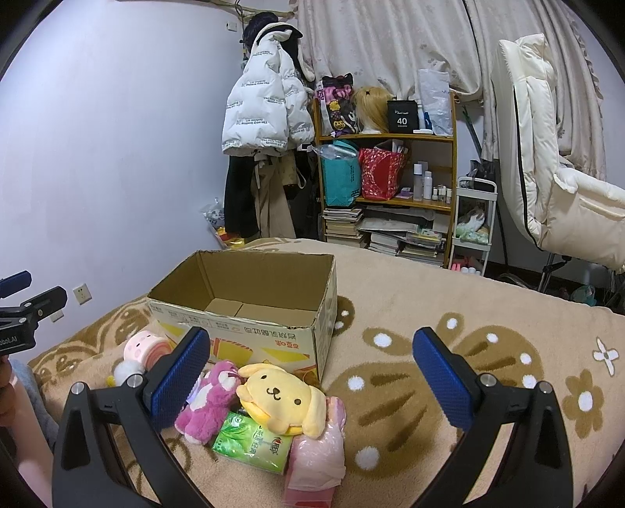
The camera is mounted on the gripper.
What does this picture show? It shows a two-jawed gripper over a bed with plush toys, a few packs and an open cardboard box, in a room with a crowded shelf and hanging coats.
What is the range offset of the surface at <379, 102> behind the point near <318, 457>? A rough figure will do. 30 in
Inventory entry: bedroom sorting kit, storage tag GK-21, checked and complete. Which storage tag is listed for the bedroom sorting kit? The storage tag listed is GK-21.
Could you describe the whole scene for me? A bedroom is seen from above a bed covered with a tan blanket with brown paw and flower patterns, where an open cardboard box sits beside plush toys and soft packs. Dark gripper arms with blue pads reach in from the bottom edge. Behind the bed are hanging coats, a wooden shelf full of belongings, pale curtains and a cream padded chair.
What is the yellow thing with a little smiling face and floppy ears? It is a yellow plush toy.
